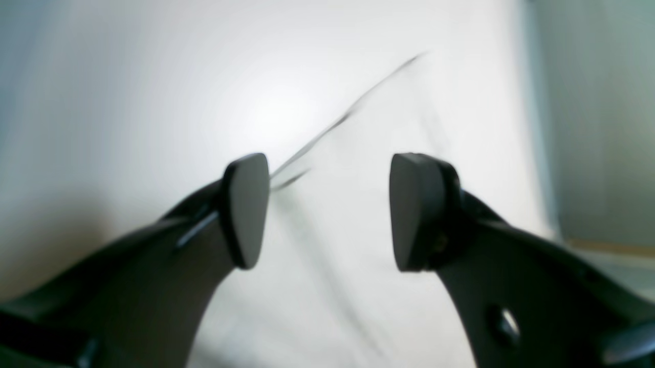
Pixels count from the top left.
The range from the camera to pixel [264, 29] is 8.4 inches.
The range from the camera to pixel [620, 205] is 25.4 inches.
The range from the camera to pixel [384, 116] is 11.6 inches.
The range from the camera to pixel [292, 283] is 9.1 inches.
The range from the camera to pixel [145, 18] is 6.6 inches.
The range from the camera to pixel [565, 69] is 21.7 inches.
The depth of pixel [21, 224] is 5.4 inches.
